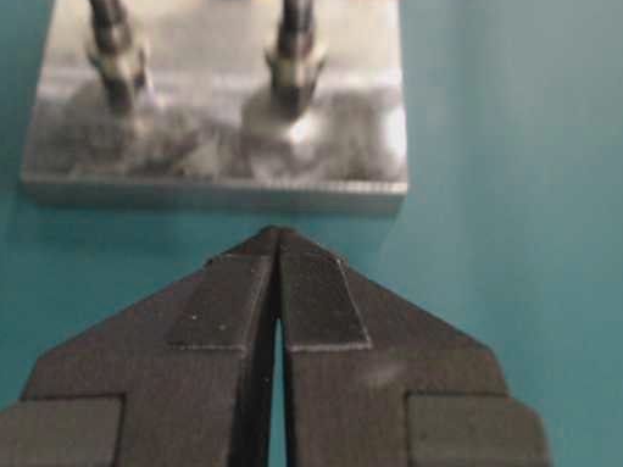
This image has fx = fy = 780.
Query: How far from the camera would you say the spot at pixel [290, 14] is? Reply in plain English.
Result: The spot at pixel [290, 14] has a depth from the camera of 0.278m.
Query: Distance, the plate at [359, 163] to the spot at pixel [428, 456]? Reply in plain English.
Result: The vector from the plate at [359, 163] to the spot at pixel [428, 456] has a length of 0.240m.
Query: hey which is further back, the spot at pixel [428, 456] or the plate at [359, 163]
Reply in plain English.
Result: Of the pair the spot at pixel [428, 456] and the plate at [359, 163], the one farther out is the plate at [359, 163].
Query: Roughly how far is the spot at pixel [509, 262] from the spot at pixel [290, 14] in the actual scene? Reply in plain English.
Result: The Euclidean distance from the spot at pixel [509, 262] to the spot at pixel [290, 14] measures 0.131m.
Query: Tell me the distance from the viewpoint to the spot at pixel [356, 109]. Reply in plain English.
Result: Measured from the camera, the spot at pixel [356, 109] is 0.320m away.
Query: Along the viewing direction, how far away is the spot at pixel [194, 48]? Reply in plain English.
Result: The spot at pixel [194, 48] lies at roughly 0.333m from the camera.
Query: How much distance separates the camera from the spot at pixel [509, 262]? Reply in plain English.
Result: Relative to the camera, the spot at pixel [509, 262] sits at a depth of 0.315m.
